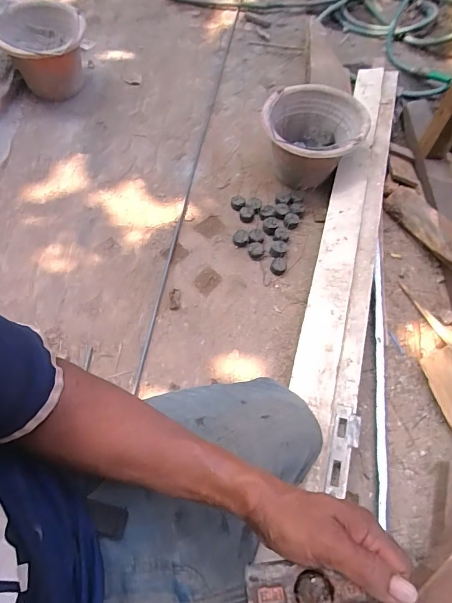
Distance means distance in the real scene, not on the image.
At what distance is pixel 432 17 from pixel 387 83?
1.840ft

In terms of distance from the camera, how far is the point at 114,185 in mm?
957

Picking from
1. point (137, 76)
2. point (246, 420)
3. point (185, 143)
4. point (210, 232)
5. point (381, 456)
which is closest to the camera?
point (246, 420)

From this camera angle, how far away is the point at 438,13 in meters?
1.332

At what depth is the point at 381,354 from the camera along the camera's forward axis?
0.758 metres

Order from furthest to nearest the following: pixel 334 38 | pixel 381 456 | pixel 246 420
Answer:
pixel 334 38, pixel 381 456, pixel 246 420

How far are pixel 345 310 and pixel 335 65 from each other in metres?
0.749

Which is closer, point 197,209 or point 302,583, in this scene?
point 302,583

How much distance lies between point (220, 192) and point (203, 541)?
2.544 feet

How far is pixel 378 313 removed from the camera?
0.801 metres

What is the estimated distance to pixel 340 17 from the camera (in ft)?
4.406

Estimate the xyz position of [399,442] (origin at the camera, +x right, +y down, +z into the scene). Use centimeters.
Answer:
(31.7, 25.9, 69.9)

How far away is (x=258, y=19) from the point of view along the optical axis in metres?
1.314

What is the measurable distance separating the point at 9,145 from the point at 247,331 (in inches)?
31.85

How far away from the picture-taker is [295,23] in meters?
1.307

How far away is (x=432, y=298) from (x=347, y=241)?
9.00 inches

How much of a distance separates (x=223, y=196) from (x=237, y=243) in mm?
150

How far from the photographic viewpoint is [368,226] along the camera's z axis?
2.758ft

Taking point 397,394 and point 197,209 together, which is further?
point 197,209

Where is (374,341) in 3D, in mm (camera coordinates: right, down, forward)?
(297, 80, 768)

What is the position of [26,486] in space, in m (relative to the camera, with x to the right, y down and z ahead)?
(-0.168, 0.155, 0.322)

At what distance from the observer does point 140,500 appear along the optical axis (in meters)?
0.395

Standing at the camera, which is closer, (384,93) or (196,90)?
(384,93)
